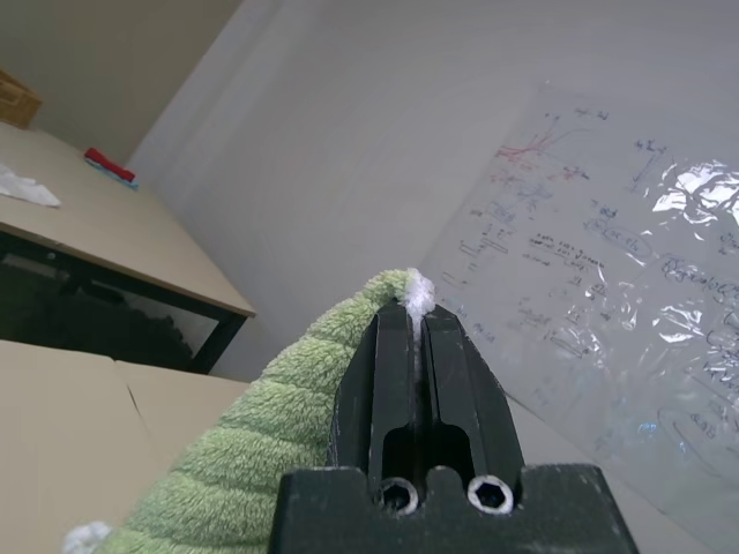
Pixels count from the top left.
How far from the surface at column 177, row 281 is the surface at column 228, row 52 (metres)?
1.42
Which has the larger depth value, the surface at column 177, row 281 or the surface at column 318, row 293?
surface at column 318, row 293
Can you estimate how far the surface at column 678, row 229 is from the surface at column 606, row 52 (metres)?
0.62
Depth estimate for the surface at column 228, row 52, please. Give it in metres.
2.17
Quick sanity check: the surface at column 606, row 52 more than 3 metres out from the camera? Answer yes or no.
No
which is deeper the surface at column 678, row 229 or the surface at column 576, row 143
surface at column 576, row 143
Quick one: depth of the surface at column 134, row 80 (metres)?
1.99
